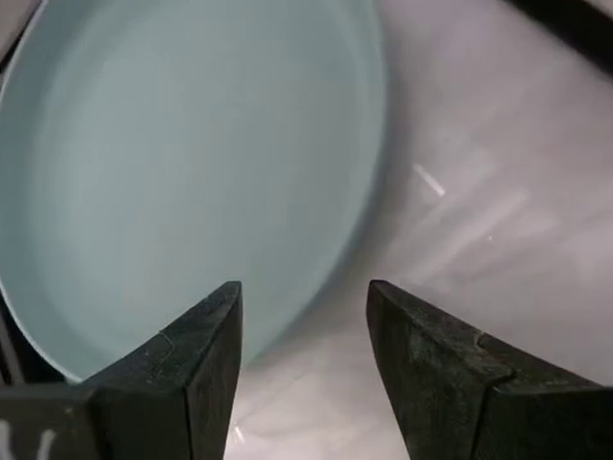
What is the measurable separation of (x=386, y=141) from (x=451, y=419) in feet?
0.287

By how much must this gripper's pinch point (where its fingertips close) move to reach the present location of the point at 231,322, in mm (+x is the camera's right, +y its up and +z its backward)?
(-16, 1, 23)

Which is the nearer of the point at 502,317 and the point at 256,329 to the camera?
the point at 502,317

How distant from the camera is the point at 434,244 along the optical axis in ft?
0.407

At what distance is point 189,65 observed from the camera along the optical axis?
0.176 metres

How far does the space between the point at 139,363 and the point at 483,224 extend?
98mm

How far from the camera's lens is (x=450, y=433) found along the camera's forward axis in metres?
0.070

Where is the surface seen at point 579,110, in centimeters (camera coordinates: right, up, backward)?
(7.2, 3.2, -11.5)

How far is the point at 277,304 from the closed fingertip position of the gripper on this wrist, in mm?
34

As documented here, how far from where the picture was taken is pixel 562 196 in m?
0.114

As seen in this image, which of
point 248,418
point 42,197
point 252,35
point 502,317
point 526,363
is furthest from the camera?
point 42,197

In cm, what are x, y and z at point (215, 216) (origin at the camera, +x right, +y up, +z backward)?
(-3.6, 0.5, -16.1)

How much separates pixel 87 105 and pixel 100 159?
0.032 metres

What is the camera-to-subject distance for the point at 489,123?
12.3cm

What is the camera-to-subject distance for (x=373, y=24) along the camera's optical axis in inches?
5.40

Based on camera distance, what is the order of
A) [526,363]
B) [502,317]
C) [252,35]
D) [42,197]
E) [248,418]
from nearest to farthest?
[526,363], [502,317], [248,418], [252,35], [42,197]

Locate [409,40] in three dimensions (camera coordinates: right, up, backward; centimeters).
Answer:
(3.3, 6.1, -13.6)

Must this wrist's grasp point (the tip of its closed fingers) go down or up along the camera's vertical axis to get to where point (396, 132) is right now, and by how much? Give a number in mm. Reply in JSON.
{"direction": "up", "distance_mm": 51}

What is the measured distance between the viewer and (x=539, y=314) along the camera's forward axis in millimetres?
112

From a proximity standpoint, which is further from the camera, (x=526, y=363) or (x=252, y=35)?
(x=252, y=35)

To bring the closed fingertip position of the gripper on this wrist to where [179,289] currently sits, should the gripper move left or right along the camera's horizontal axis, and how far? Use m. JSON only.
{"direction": "left", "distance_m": 0.052}

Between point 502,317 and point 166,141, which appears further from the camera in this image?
point 166,141

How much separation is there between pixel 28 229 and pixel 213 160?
0.112m

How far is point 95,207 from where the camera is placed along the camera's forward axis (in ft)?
0.622

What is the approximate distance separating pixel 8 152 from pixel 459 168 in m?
0.216

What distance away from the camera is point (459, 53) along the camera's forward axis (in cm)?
12.9

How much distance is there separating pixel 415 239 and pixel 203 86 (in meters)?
0.109
